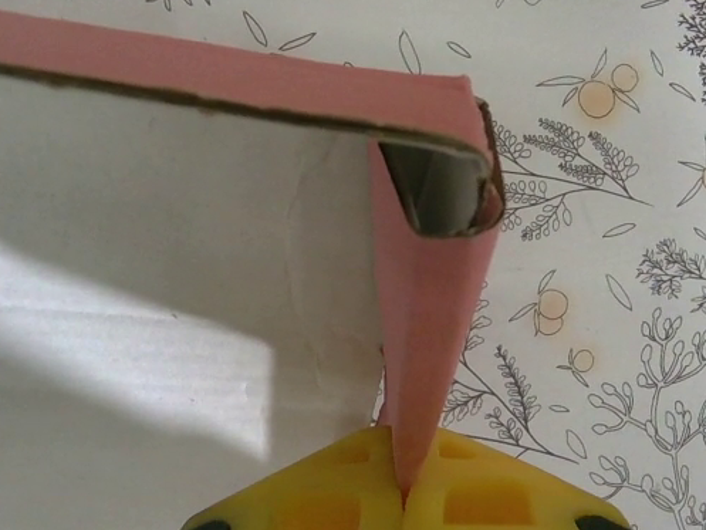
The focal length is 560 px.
Input: So is the point at (131, 388) further from the camera than 2 in, would you say? True or false?
Output: True
Input: distance camera the point at (665, 316)
Output: 6.4 in
Input: how far away is the point at (476, 95) from the camera in this shot
Output: 5.8 in
Input: depth of the point at (625, 91)
Output: 6.0 in
